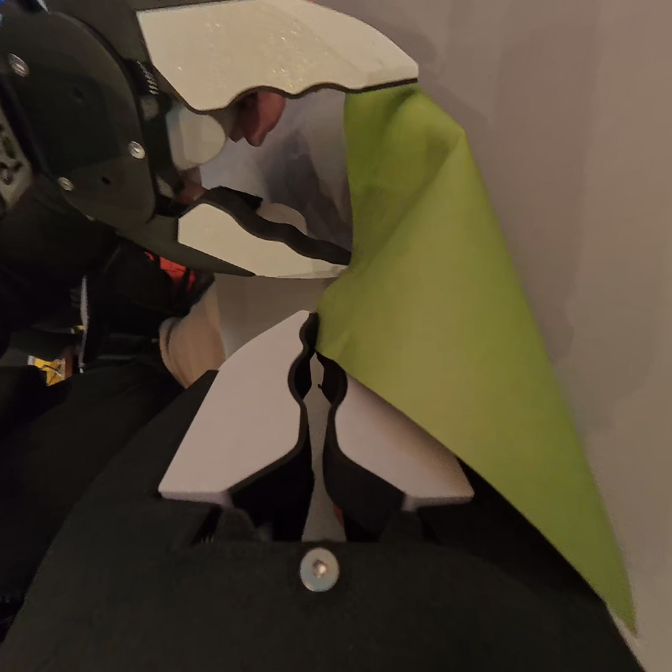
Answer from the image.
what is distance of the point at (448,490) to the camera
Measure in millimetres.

65 mm

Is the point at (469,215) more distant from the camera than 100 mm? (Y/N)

N

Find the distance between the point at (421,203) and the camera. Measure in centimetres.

8.8 cm

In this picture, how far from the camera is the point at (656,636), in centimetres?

8.8 cm

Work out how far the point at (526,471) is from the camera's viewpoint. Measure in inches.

2.5 in

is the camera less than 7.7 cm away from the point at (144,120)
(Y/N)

N

